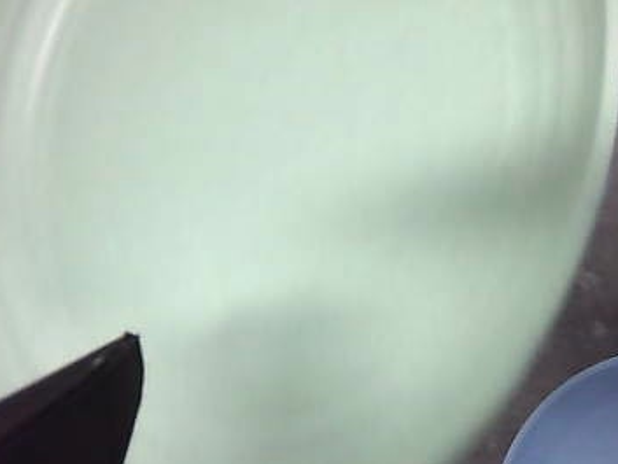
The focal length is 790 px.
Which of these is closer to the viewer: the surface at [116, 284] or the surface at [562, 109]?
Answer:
The surface at [562, 109].
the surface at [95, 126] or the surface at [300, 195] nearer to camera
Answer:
The surface at [300, 195].
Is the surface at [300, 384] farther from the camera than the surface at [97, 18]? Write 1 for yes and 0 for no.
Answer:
0
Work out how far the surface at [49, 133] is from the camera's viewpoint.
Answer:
Roughly 254 mm.
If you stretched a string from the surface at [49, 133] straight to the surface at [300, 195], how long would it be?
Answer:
Roughly 88 mm.
